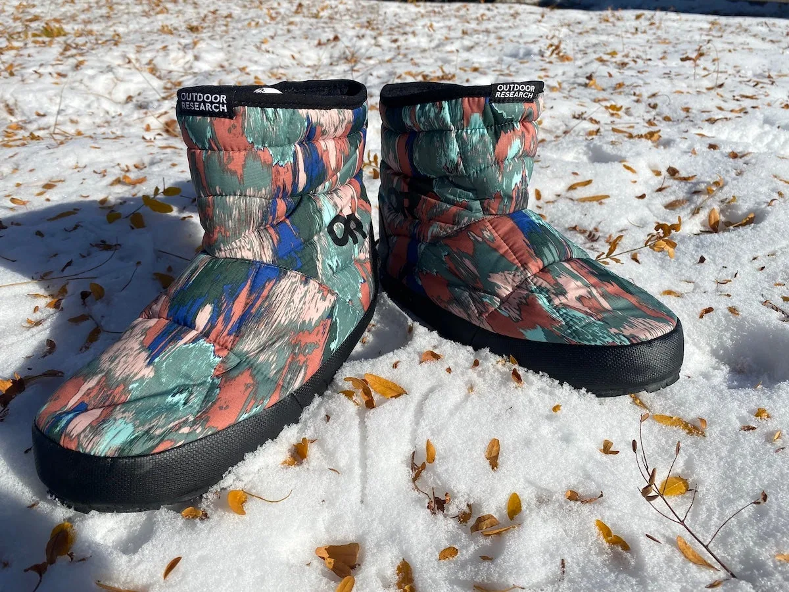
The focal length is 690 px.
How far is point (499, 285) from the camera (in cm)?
48.8
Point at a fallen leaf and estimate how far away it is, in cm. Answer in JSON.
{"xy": [679, 423], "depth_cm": 44.7}
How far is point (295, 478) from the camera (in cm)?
41.7
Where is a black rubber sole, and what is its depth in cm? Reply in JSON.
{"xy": [180, 461], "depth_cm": 38.6}
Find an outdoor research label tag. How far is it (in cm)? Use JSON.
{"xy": [206, 102], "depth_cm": 41.4}
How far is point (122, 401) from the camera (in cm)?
39.2
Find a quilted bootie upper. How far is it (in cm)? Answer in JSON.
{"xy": [238, 273], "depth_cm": 44.6}
